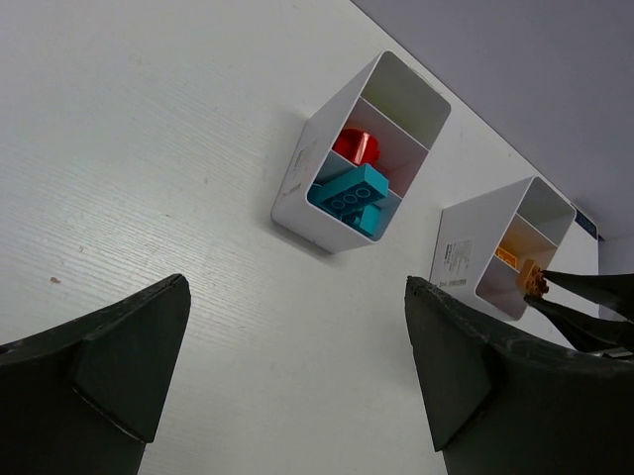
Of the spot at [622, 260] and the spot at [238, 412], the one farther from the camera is the spot at [622, 260].
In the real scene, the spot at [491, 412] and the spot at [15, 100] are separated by three hundred eighty-two millimetres, point to point.
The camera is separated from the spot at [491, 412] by seventy-seven millimetres.
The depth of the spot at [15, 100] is three hundred five millimetres.
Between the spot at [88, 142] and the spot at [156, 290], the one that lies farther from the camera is the spot at [88, 142].
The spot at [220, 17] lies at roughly four hundred twenty-two millimetres from the camera.
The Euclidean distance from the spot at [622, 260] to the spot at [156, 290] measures nine hundred ninety-nine millimetres.
